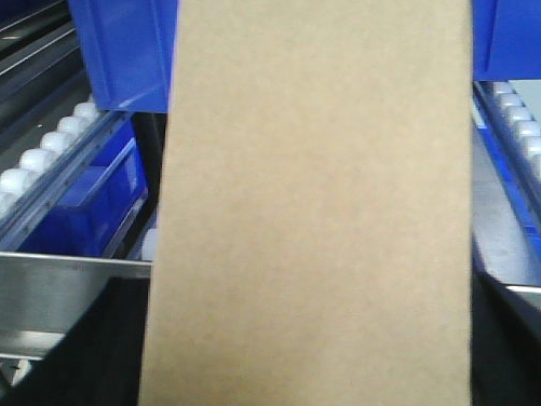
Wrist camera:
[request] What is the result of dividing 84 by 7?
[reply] The result of dividing 84 by 7 is 12.
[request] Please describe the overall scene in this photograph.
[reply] A plain, light brown object with a smooth surface fills the centre of the view, close to the camera. Behind it are blue containers and metal framework fitted with rows of white rollers. Dark, blurred shapes, which may be parts of the gripper, appear at the lower left and lower right.
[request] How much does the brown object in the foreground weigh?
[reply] Its weight cannot be determined from the photograph.
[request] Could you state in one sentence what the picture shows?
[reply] The picture shows a plain tan object held up close to the camera in front of metal racking with white rollers and blue containers.
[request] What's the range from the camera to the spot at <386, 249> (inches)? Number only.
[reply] 3.2
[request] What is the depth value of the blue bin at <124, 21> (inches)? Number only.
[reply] 20.8
